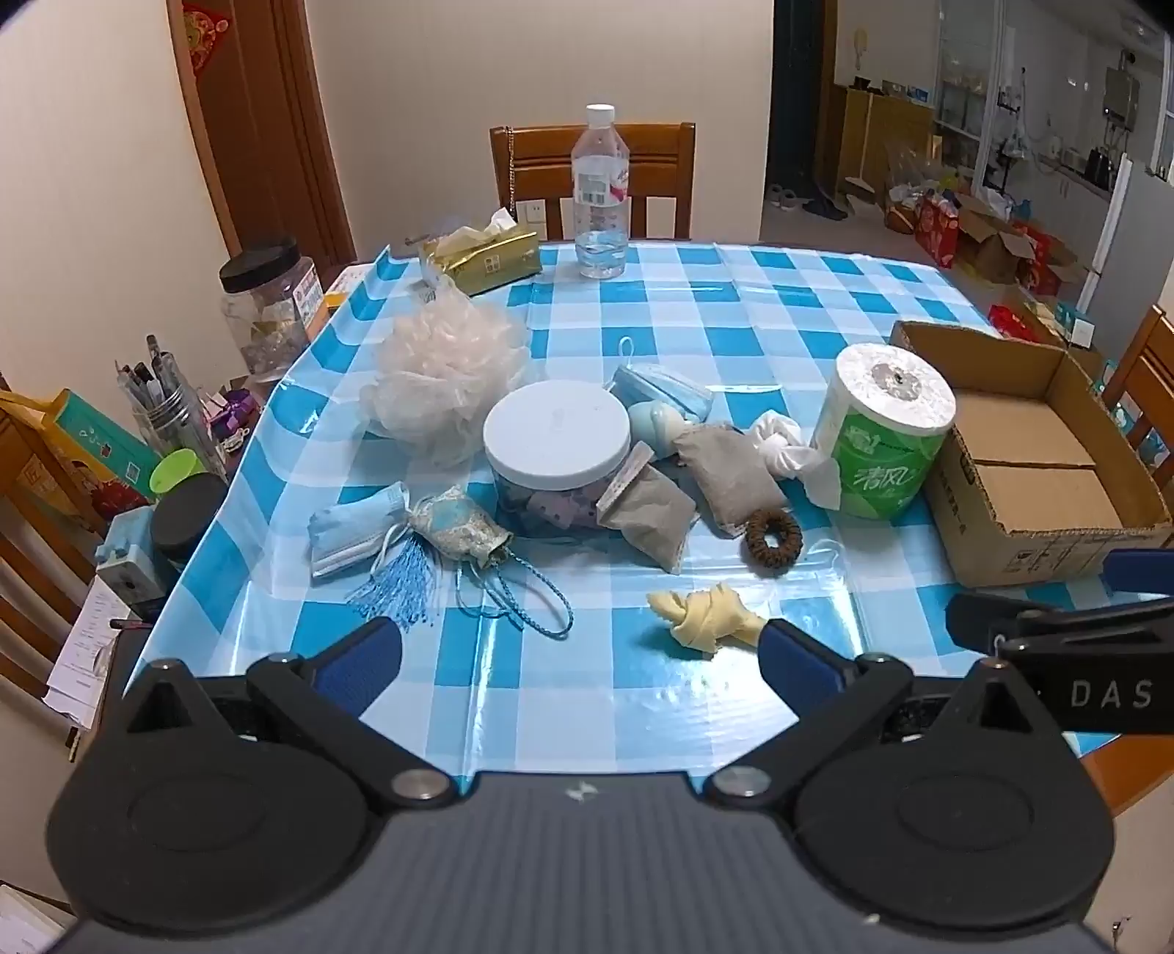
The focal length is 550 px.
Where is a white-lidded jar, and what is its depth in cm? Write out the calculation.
Location: (556, 439)
Edges: (485, 423), (616, 469)
Apparent size = sqrt((616 - 485)^2 + (469 - 423)^2) = 139 px
True size: about 9.3 cm
Distance from the camera = focal length * true size / apparent size = 550 * 9.3 / 139 = 36.8 cm
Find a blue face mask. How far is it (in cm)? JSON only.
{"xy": [637, 382], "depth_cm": 44.1}
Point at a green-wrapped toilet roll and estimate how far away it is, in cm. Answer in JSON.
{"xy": [886, 415], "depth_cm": 31.3}
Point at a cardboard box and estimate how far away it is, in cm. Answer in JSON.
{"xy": [992, 246], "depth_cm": 217.5}
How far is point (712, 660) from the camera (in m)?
0.315
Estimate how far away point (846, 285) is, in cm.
63.6
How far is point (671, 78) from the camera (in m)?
1.596
